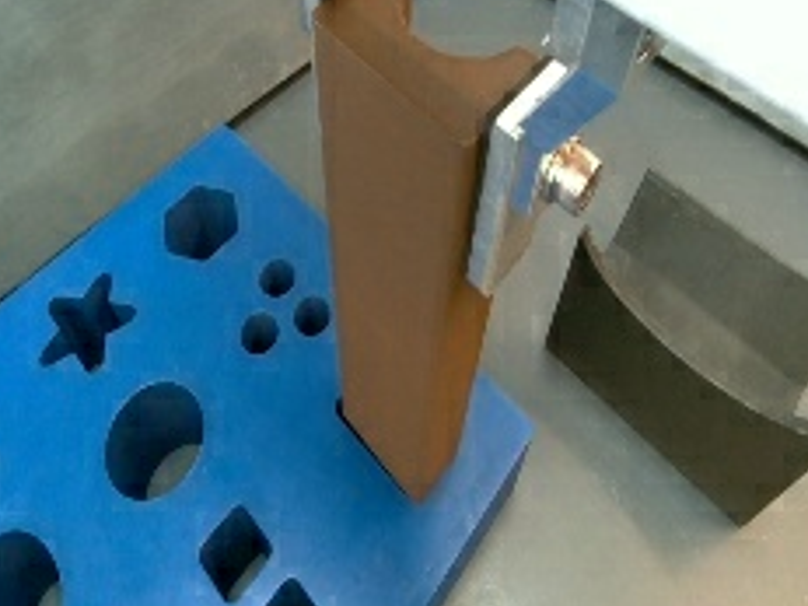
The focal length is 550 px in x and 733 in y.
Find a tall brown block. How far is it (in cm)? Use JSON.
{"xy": [407, 124], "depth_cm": 11.9}
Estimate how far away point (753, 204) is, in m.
0.37
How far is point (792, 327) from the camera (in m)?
0.30
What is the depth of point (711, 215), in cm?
31.9
